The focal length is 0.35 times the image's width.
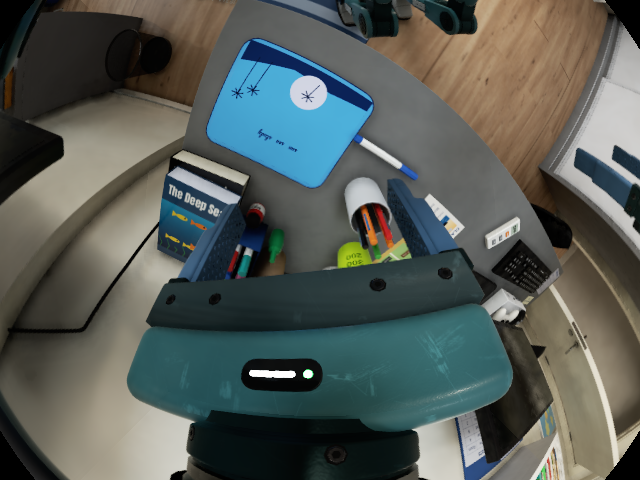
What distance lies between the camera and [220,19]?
62.8 centimetres

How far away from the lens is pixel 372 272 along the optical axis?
64mm

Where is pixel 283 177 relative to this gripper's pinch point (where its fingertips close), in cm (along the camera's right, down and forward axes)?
(-6.1, -8.9, 24.5)

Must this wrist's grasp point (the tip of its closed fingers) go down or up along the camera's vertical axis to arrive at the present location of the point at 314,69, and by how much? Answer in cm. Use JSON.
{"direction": "up", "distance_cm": 23.5}

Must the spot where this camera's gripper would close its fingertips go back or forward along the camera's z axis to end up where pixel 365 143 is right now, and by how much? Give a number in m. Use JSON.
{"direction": "forward", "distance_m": 0.190}

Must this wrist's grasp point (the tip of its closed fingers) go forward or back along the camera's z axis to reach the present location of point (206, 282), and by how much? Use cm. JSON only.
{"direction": "back", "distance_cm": 7.9}

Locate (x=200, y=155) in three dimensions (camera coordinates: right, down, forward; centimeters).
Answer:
(-22.4, -15.9, 35.9)

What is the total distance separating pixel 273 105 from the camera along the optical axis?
1.017 feet

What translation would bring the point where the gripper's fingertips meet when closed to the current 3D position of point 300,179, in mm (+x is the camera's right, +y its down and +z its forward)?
(-30, -84, 245)

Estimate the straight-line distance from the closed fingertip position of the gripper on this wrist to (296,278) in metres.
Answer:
0.09

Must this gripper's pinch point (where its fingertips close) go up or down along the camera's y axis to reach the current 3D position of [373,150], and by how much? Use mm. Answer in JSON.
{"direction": "up", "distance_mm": 125}

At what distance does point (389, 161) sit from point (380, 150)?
26 millimetres

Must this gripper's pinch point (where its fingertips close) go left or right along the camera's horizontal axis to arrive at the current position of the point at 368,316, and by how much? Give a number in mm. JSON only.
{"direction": "right", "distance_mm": 18}

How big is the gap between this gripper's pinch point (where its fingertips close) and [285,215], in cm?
30.5

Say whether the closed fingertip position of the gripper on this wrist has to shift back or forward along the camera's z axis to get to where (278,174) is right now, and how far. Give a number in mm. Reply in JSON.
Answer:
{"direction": "forward", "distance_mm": 241}

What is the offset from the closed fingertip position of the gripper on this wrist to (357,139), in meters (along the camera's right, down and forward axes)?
(0.066, -0.138, 0.186)

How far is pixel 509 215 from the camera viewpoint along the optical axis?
1.438 feet

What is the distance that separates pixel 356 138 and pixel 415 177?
0.440 ft

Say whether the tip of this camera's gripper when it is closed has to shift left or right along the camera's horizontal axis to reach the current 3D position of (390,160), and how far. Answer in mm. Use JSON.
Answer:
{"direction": "right", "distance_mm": 128}
